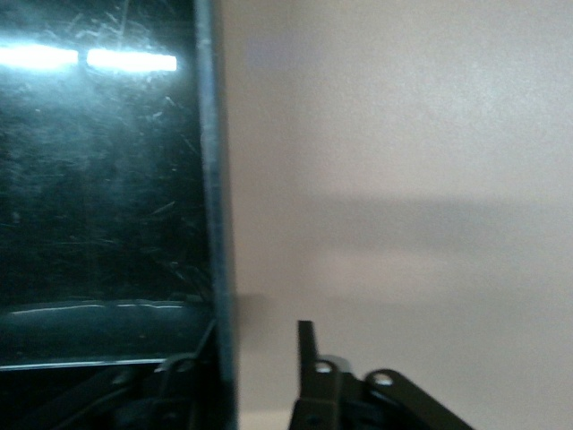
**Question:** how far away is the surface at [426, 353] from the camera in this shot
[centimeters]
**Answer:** 21.9 centimeters

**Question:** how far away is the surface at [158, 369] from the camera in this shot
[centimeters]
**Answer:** 12.1 centimeters

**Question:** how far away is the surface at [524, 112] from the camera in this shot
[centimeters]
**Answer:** 19.2 centimeters

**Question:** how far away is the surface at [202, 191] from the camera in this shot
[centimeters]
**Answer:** 17.8 centimeters

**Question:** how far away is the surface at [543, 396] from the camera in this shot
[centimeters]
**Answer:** 23.0 centimeters

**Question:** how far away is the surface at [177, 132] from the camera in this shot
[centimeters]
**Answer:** 17.1 centimeters

